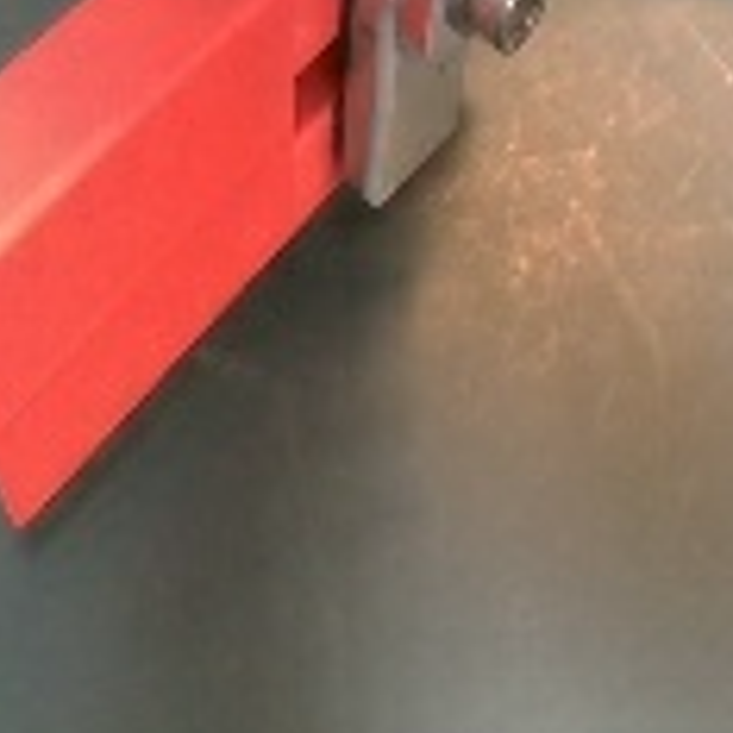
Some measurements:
At what distance from the camera does the spot at (x=178, y=397) appear?
A. 0.236m
B. 0.092m
C. 0.147m
D. 0.057m
Answer: C. 0.147m
distance from the spot at (x=178, y=397) to the spot at (x=115, y=40)?
A. 0.015m
B. 0.047m
C. 0.027m
Answer: B. 0.047m
From where the camera sits, does the spot at (x=115, y=40) lie nearer than the spot at (x=717, y=642)?
A. No
B. Yes
Answer: B. Yes
